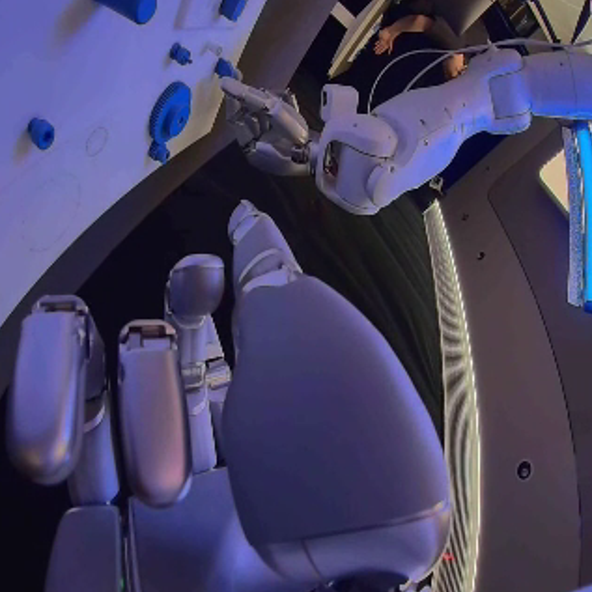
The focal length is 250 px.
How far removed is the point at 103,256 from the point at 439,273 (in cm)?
246.2

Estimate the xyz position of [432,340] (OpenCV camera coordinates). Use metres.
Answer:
(0.947, 0.231, 1.609)

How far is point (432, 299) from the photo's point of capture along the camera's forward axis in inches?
75.06

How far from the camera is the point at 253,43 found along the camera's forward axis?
1.012 feet

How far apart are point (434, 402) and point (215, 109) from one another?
1567mm

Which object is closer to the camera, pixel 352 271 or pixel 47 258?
pixel 47 258

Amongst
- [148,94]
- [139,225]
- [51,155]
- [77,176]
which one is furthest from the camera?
[139,225]

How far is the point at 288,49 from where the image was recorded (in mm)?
463

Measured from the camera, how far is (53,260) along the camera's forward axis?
16.5 centimetres

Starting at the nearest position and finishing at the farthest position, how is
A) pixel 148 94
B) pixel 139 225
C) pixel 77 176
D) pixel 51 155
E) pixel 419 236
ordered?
pixel 51 155
pixel 77 176
pixel 148 94
pixel 139 225
pixel 419 236

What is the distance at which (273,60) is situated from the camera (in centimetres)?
43.8

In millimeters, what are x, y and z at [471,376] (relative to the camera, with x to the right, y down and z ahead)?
(1159, 390, 1411)

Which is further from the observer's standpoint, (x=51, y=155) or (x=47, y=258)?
(x=47, y=258)

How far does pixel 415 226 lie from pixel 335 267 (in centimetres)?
171.1

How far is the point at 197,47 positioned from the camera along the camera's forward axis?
0.201 m

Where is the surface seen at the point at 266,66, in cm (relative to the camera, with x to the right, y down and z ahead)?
(-4.6, -36.7, 42.4)

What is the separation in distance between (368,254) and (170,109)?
130.2 cm

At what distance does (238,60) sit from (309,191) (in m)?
0.942

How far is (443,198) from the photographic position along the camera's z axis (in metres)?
2.830

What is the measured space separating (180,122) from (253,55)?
195mm

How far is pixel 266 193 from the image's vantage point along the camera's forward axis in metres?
0.987

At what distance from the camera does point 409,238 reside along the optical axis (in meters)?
2.091

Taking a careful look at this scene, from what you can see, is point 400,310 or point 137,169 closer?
point 137,169
